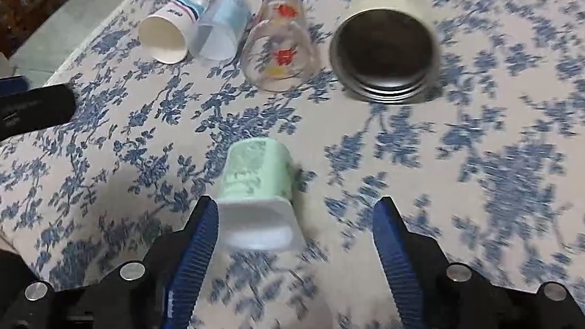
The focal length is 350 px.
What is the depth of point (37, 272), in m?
0.240
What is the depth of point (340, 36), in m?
0.259
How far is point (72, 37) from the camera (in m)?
0.587
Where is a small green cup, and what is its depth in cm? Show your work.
Pixel: (258, 170)
Edges: (224, 169), (293, 169)
Span in pixels = 293 − 224 = 69 px
Physical span ≈ 4.6 cm
Distance = focal length × physical span / span in pixels = 350 × 4.6 / 69 = 23.3 cm
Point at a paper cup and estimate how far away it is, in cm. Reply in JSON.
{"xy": [168, 31], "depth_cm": 37.8}
